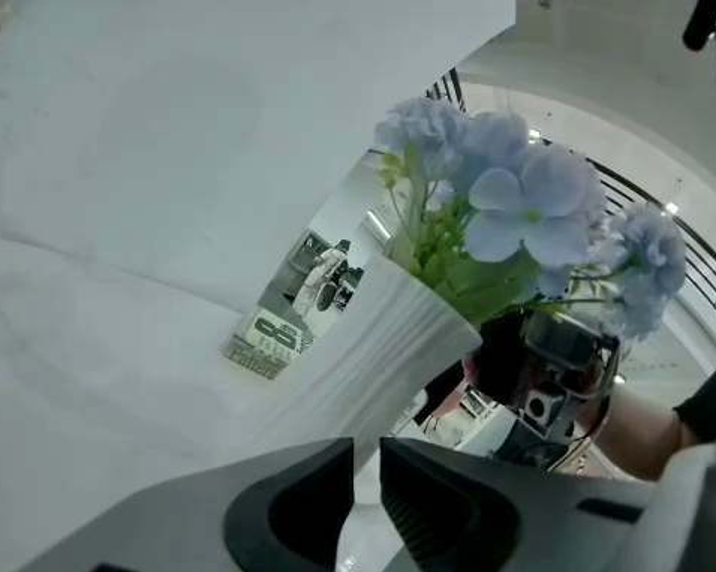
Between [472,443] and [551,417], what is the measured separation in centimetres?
185.2

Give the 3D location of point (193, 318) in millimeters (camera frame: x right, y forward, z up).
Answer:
(-284, 337, -47)

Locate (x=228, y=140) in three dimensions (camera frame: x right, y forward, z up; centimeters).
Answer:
(-21.2, 32.3, 25.1)

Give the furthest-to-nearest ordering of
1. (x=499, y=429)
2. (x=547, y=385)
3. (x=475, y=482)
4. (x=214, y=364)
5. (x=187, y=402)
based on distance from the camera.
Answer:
(x=499, y=429), (x=214, y=364), (x=187, y=402), (x=547, y=385), (x=475, y=482)

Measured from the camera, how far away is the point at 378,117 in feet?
1.556

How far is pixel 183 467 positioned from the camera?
12.9cm

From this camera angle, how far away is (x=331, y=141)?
1.460 feet

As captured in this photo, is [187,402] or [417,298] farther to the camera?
[187,402]

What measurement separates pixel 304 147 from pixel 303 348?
0.400m

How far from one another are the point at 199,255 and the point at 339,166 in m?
0.346

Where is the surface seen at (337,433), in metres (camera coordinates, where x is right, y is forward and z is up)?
(-0.011, 0.099, -0.075)

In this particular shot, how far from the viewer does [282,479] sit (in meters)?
0.053

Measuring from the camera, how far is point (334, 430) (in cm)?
10.0

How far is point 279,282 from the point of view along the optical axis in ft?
10.180

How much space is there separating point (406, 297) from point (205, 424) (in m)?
0.251

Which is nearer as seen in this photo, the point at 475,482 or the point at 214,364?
the point at 475,482

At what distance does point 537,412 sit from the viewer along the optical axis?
15.5cm

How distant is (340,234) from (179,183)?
397.2cm

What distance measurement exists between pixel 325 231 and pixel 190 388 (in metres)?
3.928

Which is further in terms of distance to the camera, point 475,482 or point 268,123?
point 268,123

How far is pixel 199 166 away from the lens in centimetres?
31.5

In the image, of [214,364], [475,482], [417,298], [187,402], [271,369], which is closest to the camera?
[475,482]

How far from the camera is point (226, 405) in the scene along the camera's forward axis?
0.231 metres
